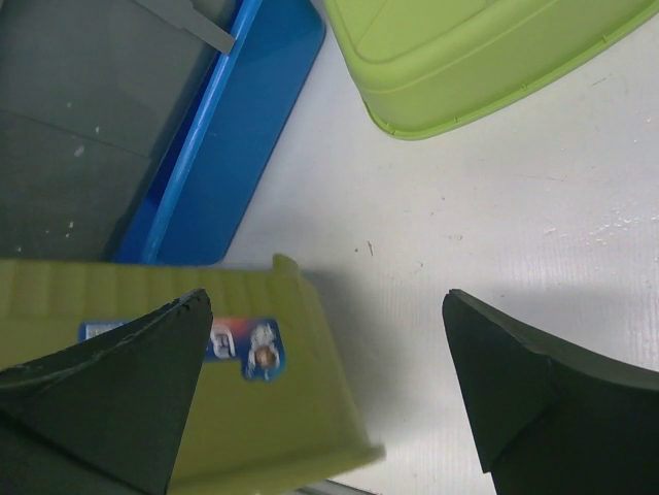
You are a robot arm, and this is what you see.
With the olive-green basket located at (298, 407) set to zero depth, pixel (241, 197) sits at 21.9 centimetres.
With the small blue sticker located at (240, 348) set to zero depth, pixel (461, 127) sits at 8.7 centimetres.
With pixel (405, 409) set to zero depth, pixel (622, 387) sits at -30.3 centimetres.
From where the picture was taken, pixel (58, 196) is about 34.9 centimetres away.
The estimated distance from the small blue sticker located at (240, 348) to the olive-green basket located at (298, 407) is 5.5 centimetres.
